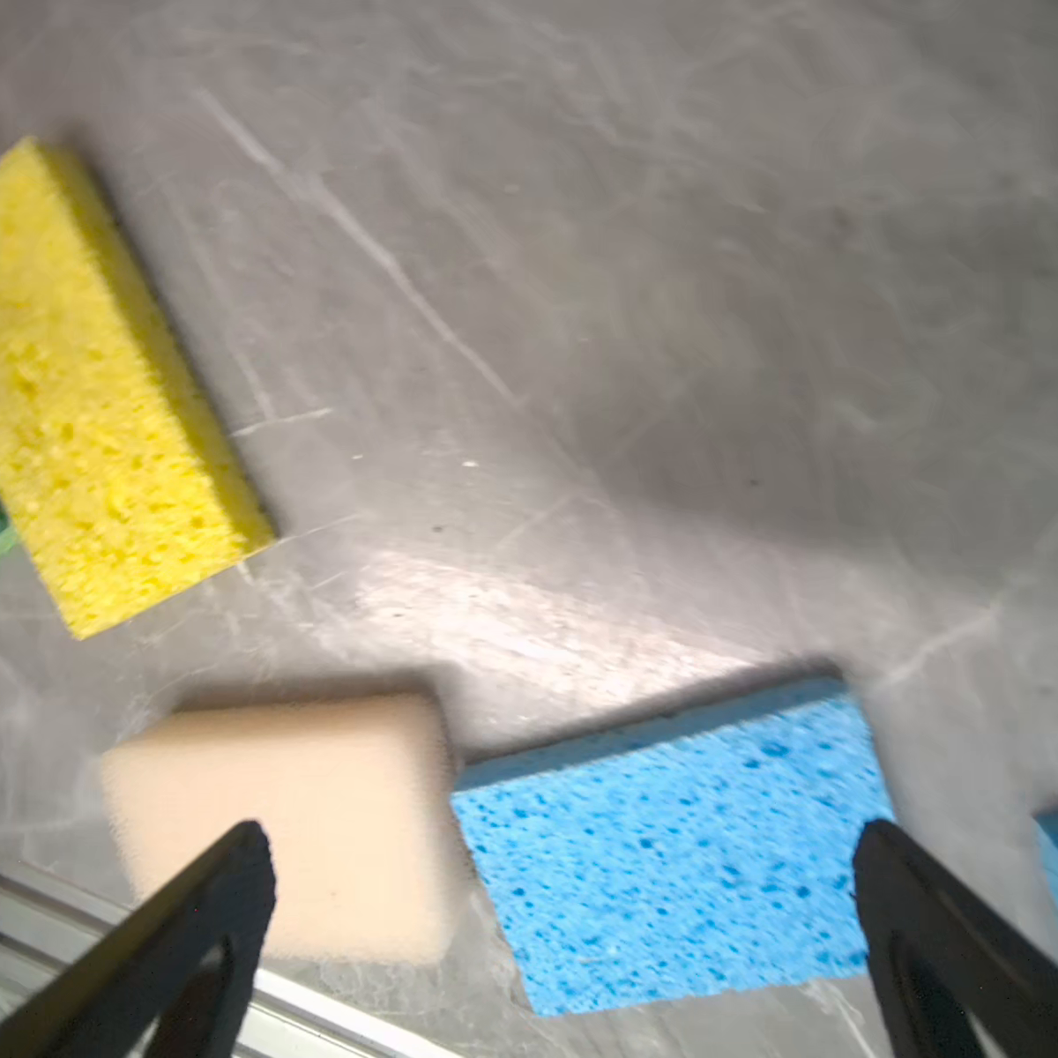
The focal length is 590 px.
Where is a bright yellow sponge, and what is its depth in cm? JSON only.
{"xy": [26, 302], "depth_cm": 17.6}
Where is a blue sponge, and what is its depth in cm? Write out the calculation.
Location: (660, 839)
Opposite edges: (497, 912), (890, 812)
Size in pixels = sqrt((890 - 497)^2 + (912 - 812)^2) = 406 px
True size ≈ 11.9 cm
Distance = focal length * true size / size in pixels = 590 * 11.9 / 406 = 17.3 cm
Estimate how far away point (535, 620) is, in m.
0.181
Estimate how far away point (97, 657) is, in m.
0.220
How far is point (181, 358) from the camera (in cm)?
18.5
